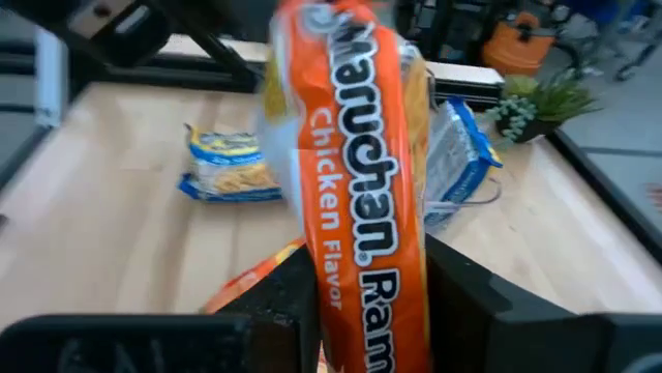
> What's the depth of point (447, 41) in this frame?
107 inches
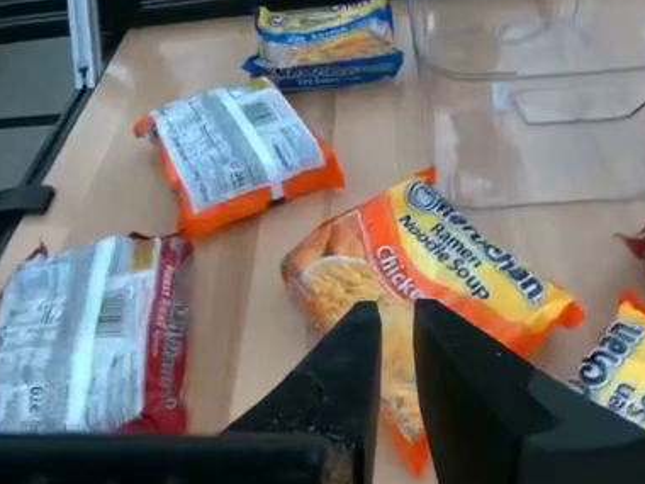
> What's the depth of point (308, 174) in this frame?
14 inches
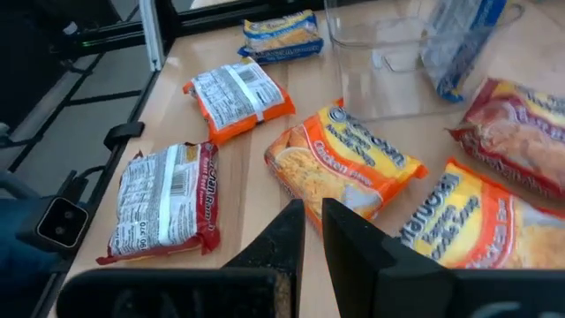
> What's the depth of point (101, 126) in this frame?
77 inches
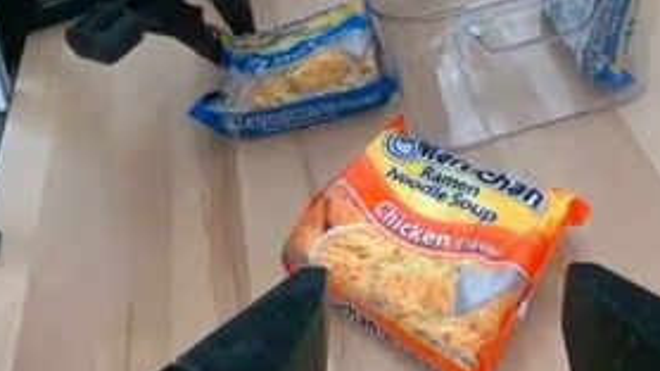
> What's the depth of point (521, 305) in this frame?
14 inches
